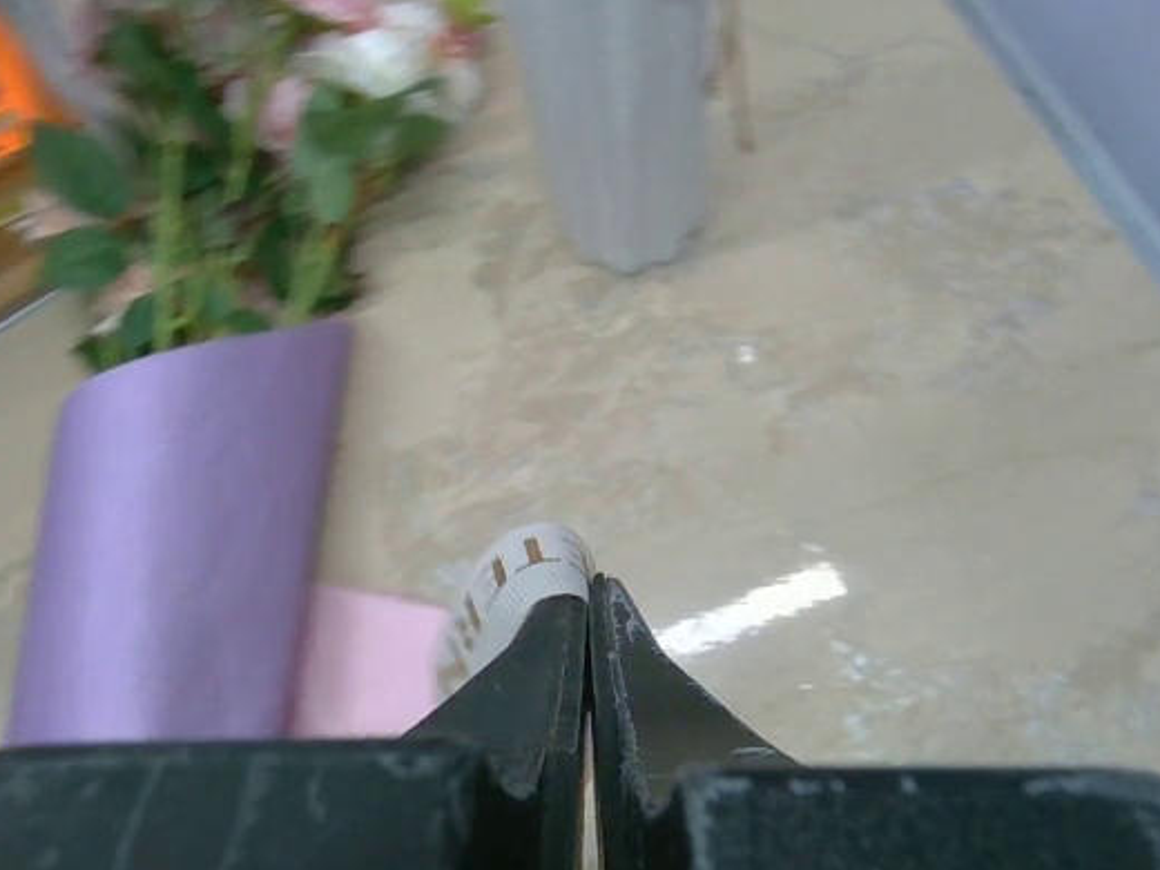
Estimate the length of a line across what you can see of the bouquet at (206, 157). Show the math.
Real size ≈ 19.2 cm
Edges: (34, 157), (427, 157)
Size in the image = 427 - 34 = 393 px
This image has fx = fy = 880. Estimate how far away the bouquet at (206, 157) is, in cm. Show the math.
Depth = focal length · real size / size in the image = 880 · 19.2 / 393 = 43.0 cm
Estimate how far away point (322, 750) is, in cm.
3.4
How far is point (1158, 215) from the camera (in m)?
0.473
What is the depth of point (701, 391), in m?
0.429
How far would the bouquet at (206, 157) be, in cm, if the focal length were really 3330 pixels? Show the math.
Depth = focal length · real size / size in the image = 3330 · 19.2 / 393 = 162.7 cm
